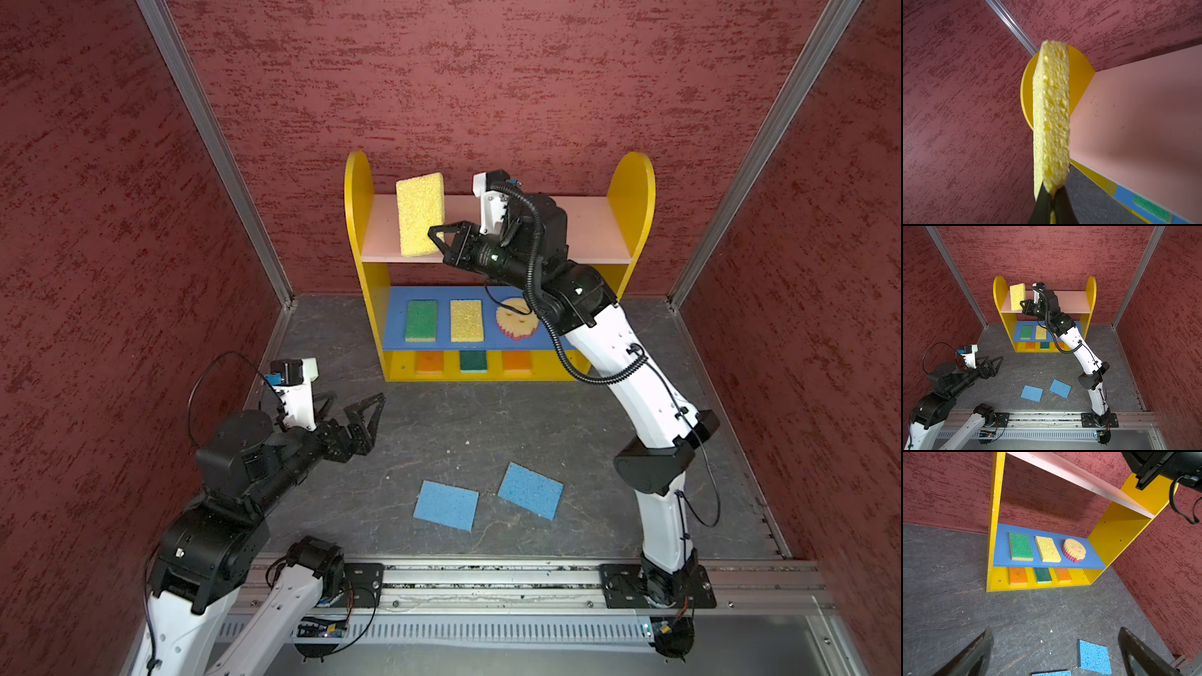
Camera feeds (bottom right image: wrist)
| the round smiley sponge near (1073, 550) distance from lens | 51.1 centimetres. |
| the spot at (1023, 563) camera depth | 41.5 centimetres. |
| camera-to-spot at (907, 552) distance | 44.1 centimetres. |
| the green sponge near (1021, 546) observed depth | 42.9 centimetres. |
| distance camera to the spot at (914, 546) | 46.4 centimetres. |
